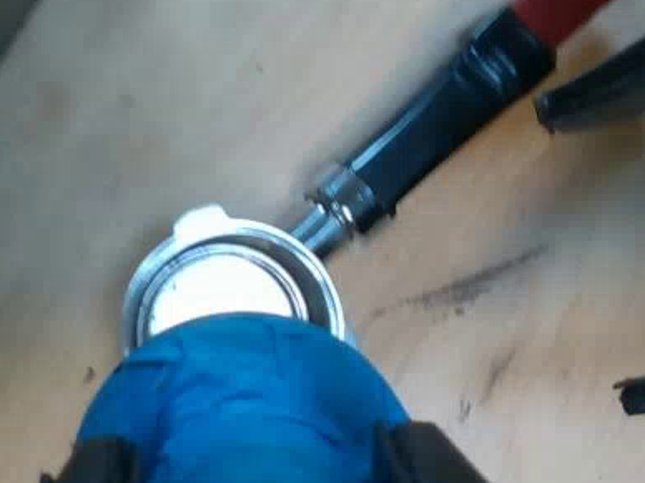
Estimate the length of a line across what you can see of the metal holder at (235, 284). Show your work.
Actual size ~ 5.3 cm
Opposite edges: (130, 282), (324, 269)
Size in pixels = sqrt((324 - 130)**2 + (282 - 269)**2) = 194 px
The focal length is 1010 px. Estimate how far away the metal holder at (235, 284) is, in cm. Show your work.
Depth = focal length * actual size / size in pixels = 1010 * 5.3 / 194 = 27.6 cm
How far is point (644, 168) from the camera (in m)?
0.332
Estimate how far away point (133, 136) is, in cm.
30.1
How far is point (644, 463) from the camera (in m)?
0.320
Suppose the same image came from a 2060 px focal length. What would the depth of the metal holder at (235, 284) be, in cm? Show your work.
Depth = focal length * actual size / size in pixels = 2060 * 5.3 / 194 = 56.3 cm
